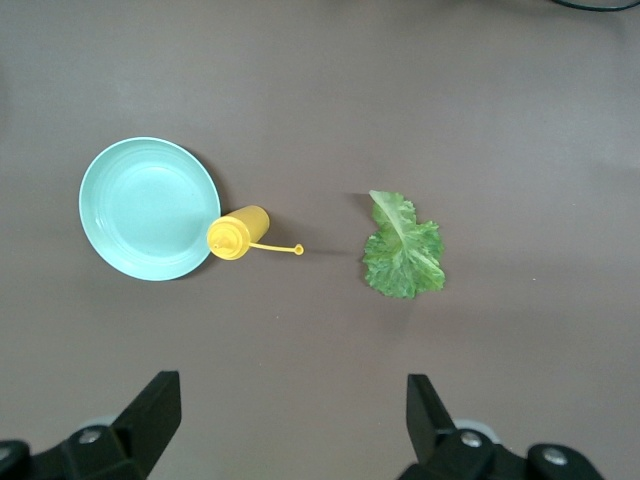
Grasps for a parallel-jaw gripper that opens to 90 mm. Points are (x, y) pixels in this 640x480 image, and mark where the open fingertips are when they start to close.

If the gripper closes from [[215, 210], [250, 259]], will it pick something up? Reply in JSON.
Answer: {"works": true}

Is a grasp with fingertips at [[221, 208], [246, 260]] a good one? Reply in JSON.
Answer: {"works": true}

